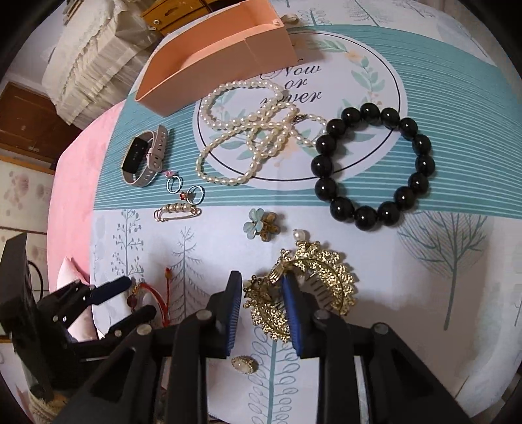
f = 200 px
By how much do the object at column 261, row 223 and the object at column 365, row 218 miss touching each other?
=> 1.2 in
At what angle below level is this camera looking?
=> 67°
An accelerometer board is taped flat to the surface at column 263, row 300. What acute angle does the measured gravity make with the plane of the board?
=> 80°
